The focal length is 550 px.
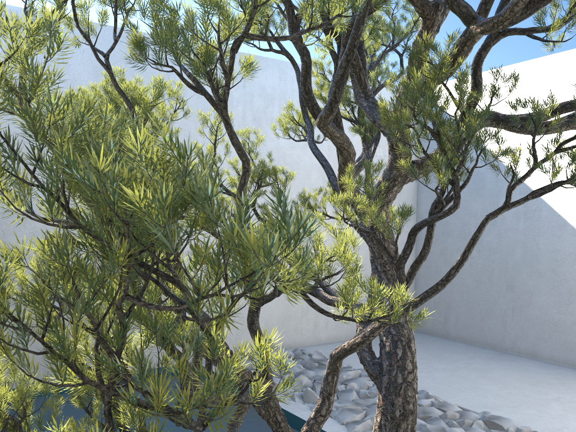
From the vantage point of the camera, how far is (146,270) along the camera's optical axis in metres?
0.72

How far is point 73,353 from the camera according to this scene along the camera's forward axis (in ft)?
1.98

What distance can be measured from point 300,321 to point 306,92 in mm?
3999

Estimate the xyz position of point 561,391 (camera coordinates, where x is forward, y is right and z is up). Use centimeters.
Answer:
(405, 206, -131)

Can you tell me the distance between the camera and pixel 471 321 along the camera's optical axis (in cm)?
564

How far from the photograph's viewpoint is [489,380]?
4314 mm

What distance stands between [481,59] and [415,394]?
1.21 metres

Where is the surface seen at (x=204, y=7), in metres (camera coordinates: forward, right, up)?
(0.98, -0.14, 0.36)

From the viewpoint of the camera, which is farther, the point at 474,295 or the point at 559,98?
the point at 474,295

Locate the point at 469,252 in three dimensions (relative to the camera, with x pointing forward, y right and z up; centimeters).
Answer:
(155, 51, -10)

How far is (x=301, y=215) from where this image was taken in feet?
1.66

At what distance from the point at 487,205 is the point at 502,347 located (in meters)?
1.40

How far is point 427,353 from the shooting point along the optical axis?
5.19 metres

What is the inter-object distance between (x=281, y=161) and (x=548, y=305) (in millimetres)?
2779

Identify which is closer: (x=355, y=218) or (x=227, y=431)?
(x=227, y=431)

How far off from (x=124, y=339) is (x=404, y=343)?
1.61 m

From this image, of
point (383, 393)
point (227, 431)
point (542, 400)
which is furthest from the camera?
point (542, 400)

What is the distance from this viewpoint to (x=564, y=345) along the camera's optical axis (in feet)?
15.7

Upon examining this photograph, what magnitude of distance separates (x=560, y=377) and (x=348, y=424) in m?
2.17

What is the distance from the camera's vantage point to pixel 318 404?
6.08 feet

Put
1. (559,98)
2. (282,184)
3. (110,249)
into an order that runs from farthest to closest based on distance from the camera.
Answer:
(559,98) → (282,184) → (110,249)

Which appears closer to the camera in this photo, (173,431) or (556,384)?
(173,431)

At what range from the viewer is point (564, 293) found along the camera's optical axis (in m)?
4.82
